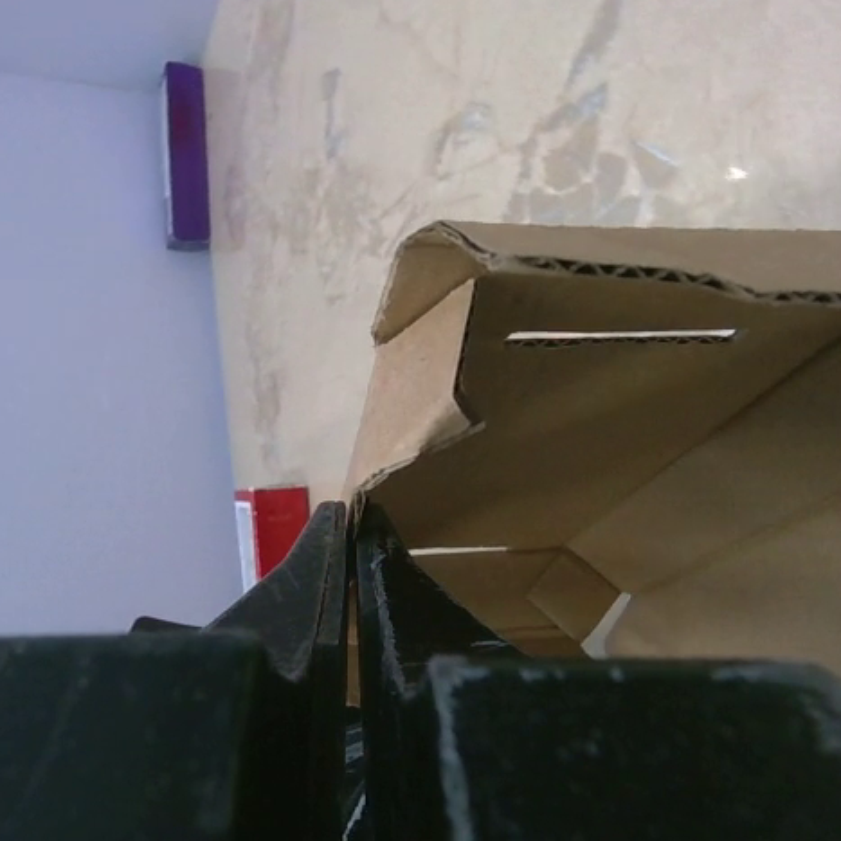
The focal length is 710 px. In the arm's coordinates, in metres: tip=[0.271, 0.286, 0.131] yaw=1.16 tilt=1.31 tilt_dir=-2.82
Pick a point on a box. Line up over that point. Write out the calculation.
Box: at (732, 472)
Going straight down, the gripper lands at: (612, 500)
Gap right in the image ≈ 0.016 m
Gap up in the image ≈ 0.008 m
Image right, in the arm's axes = (cos(yaw), sin(yaw)) = (cos(1.16), sin(1.16)) = (0.399, 0.917)
Image up, in the arm's axes = (-sin(yaw), cos(yaw)) = (-0.917, 0.399)
Move = gap right × image right + gap up × image up = 0.016 × (0.399, 0.917) + 0.008 × (-0.917, 0.399) = (-0.001, 0.018) m
Target = tip + move = (0.271, 0.286) + (-0.001, 0.018) = (0.270, 0.304) m
Length of the move = √((-0.001)² + 0.018²) = 0.018 m
Lined up before moving (within 0.02 m)? 0.018 < 0.02, so yes
